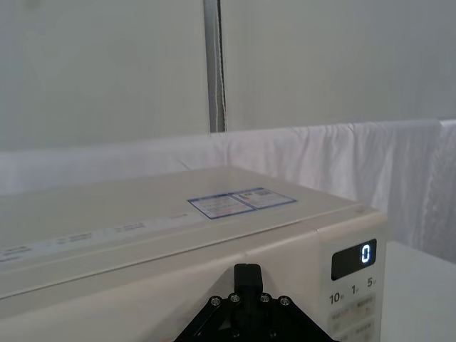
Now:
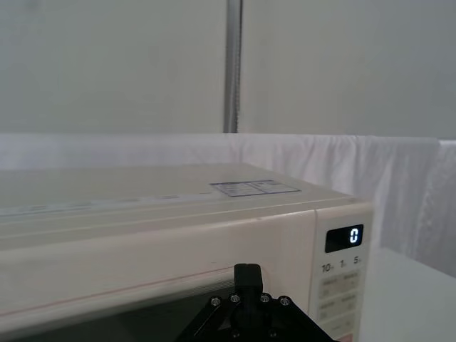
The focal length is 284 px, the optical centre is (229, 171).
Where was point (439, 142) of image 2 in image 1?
[441, 122]
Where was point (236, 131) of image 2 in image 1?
[223, 128]
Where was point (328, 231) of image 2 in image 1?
[334, 254]
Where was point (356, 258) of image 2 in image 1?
[370, 279]
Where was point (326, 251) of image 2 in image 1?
[334, 278]
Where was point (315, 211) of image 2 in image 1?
[316, 232]
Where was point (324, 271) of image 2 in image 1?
[333, 302]
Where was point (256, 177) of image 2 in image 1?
[244, 185]
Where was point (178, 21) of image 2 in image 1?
[150, 13]
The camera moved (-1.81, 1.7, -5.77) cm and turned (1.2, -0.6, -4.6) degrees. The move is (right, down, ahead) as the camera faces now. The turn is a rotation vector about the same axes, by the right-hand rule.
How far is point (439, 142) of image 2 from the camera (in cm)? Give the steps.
In image 1: (441, 122)
Lens distortion: small
Corrected for the turn = (441, 122) rotated by (-1.2, 0.6, 4.6) degrees = (448, 145)
Parallax in x = 448 − 439 = 9 px, too small to triangulate
Depth ≈ 95.8 cm
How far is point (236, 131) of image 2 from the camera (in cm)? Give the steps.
In image 1: (223, 128)
Lens distortion: small
Corrected for the turn = (223, 128) rotated by (-1.2, 0.6, 4.6) degrees = (229, 134)
Parallax in x = 229 − 236 = -7 px, too small to triangulate
Depth ≈ 85.8 cm
